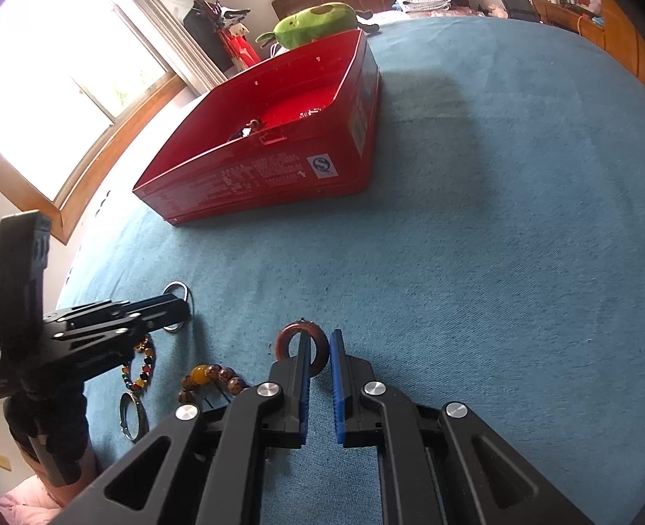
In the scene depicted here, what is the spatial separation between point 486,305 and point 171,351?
22.4cm

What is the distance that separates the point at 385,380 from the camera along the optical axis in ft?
0.383

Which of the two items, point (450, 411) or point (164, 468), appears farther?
point (450, 411)

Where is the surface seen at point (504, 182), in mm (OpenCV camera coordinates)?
(118, -52, 137)

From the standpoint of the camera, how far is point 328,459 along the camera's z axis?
107 mm

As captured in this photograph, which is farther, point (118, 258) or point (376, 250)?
point (118, 258)

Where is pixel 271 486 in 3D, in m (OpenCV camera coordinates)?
(-0.028, 0.125, 0.107)

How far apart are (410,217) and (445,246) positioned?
2.9 cm

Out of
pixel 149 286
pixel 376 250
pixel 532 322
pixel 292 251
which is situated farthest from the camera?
pixel 149 286

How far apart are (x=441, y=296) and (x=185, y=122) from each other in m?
0.362

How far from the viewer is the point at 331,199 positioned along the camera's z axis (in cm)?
18.7

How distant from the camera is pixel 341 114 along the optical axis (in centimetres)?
13.6

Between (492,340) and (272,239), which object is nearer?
(492,340)

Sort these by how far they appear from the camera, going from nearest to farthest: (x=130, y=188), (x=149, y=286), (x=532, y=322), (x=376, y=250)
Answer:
(x=532, y=322), (x=376, y=250), (x=149, y=286), (x=130, y=188)

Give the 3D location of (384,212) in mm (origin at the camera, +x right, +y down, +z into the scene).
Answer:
(40, -32, 164)

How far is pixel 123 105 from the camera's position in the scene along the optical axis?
3.848 feet

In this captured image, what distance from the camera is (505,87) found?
178mm

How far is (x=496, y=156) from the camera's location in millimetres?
148

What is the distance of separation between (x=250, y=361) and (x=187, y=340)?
68 mm

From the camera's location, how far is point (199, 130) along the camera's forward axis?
0.311 meters

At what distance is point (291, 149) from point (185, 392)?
17.7 cm

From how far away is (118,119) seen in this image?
45.25 inches

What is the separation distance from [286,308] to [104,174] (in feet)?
5.352
